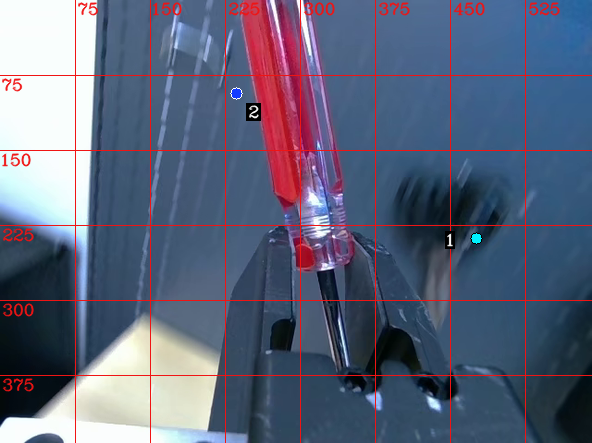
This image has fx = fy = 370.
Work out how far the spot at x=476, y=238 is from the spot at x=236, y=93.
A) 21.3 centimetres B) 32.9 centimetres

A

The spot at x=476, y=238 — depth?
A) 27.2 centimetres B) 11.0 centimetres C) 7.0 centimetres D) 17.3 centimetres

A

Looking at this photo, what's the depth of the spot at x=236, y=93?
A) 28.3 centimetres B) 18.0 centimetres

A

